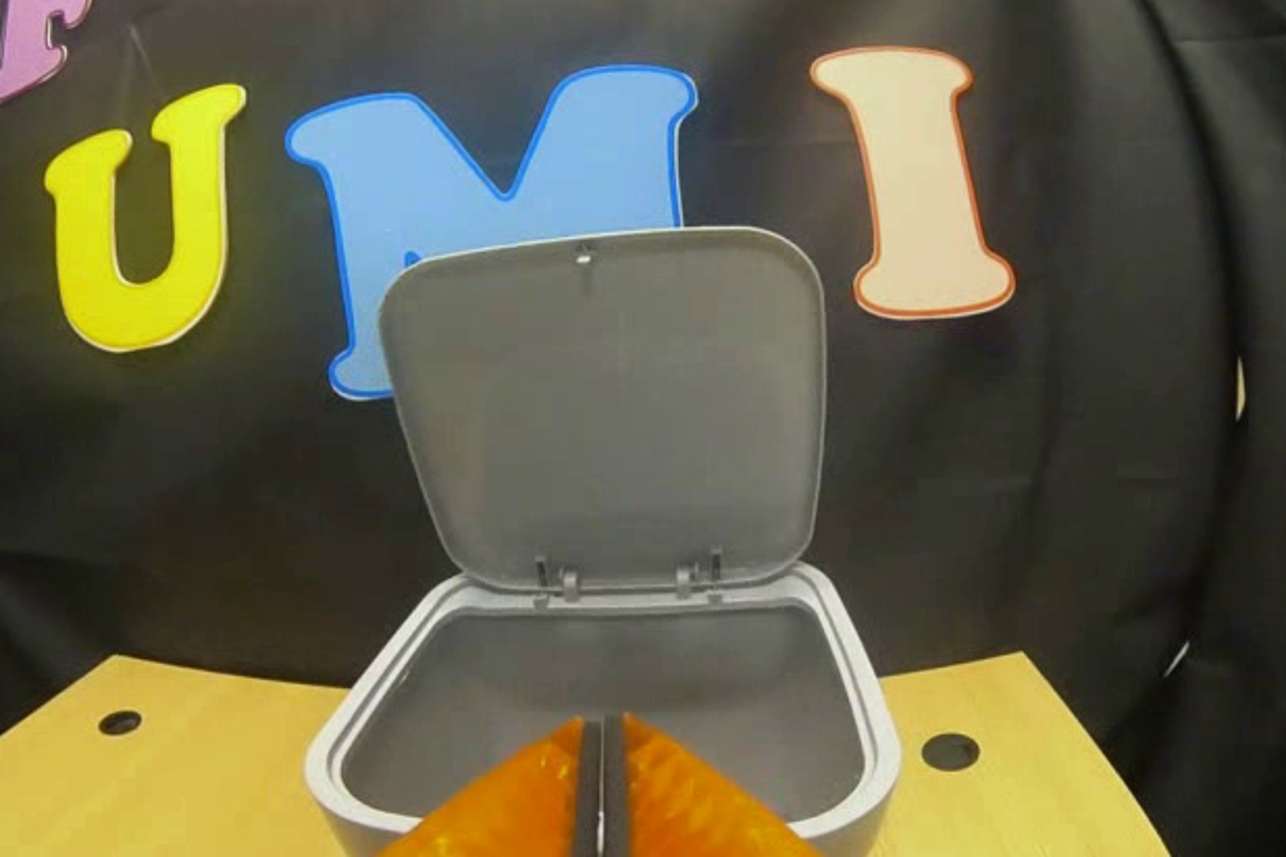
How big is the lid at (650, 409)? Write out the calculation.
Real size ~ 20.1 cm
Edges: (403, 427), (822, 397)
Apparent size = sqrt((822 - 403)**2 + (427 - 397)**2) = 420 px
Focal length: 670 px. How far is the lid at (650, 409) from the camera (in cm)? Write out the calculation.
Distance from the camera = focal length * real size / apparent size = 670 * 20.1 / 420 = 32.1 cm
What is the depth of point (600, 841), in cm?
9.6
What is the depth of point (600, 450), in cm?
31.6
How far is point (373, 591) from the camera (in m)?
0.616
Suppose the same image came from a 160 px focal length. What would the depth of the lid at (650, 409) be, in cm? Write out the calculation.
Distance from the camera = focal length * real size / apparent size = 160 * 20.1 / 420 = 7.7 cm
